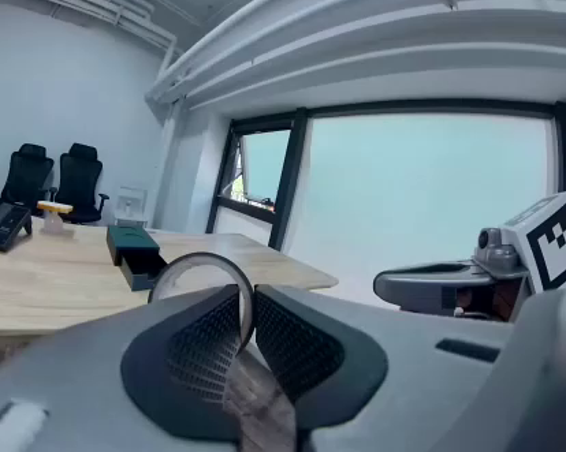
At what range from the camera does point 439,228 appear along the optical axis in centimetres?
104.1

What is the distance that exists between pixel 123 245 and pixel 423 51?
155.1 centimetres

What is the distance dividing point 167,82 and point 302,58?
58.08 inches

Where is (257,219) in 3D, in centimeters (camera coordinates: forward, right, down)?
(186.0, -22.7, -5.9)

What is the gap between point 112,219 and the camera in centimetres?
218.8

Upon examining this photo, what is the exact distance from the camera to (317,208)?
59.42 inches

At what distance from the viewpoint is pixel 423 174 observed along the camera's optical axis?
1.079 metres

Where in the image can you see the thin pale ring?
[200, 257]

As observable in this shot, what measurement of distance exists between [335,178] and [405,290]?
52.26 inches

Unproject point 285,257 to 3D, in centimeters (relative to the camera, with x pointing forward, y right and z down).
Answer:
(118.7, 1.3, 17.9)

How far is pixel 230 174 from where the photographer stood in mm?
2176

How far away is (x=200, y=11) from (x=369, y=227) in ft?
10.493

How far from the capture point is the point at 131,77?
177.8cm

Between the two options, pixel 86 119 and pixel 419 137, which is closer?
pixel 419 137

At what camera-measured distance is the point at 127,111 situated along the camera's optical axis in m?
1.918

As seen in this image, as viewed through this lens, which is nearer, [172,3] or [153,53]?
[172,3]

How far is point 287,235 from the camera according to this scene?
1.653 meters
